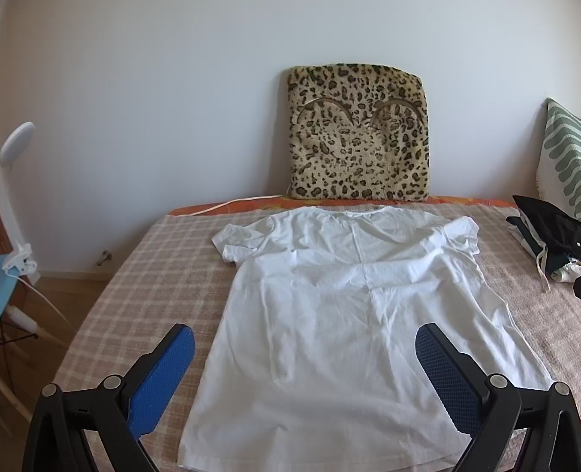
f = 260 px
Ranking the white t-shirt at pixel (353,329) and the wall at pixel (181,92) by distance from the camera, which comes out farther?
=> the wall
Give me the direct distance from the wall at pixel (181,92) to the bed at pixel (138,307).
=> 23.2 inches
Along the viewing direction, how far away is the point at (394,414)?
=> 7.7 inches
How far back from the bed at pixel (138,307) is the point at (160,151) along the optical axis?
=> 13.9 inches
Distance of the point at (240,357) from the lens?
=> 10.9 inches
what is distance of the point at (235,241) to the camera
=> 18.7 inches
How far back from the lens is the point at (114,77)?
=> 23.0 inches
